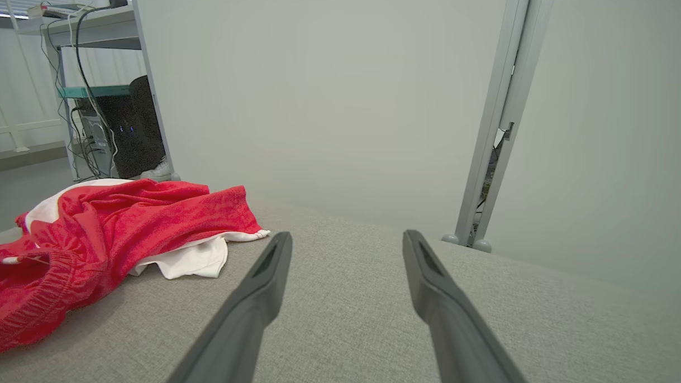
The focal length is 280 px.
Q: I need to know if the spot at (461, 189) is closer than 900 mm to the camera.
A: yes
Q: I need to know if the spot at (419, 62) is closer than 970 mm to the camera.
A: yes
Q: I need to know if the spot at (452, 97) is closer than 400 mm to the camera.
A: no
Q: I need to know if the spot at (285, 23) is closer than 400 mm to the camera.
A: no
Q: I need to know if the spot at (481, 219) is closer than 900 mm to the camera.
A: yes
Q: I need to know if the spot at (263, 306) is closer than 160 mm to the camera.
A: yes
